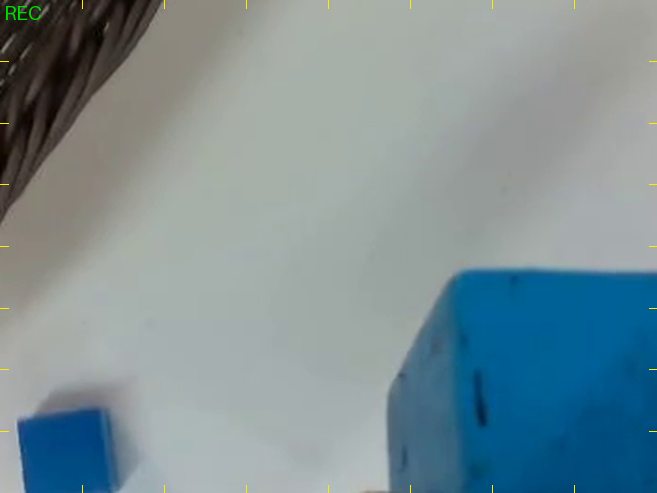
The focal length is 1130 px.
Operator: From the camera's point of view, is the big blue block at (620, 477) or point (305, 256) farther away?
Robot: point (305, 256)
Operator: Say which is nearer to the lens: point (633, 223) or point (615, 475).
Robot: point (615, 475)
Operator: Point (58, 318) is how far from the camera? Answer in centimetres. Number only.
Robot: 41.1
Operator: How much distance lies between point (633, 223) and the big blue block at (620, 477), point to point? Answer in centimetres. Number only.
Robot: 34.7
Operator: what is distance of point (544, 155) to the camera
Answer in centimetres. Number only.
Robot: 43.2
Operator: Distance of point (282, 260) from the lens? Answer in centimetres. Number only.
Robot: 41.9
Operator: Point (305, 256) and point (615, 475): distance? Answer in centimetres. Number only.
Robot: 32.8
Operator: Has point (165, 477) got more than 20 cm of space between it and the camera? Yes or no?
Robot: yes
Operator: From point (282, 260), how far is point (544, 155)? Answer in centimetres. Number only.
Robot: 10.4
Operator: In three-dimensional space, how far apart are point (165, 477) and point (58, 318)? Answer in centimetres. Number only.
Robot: 7.0
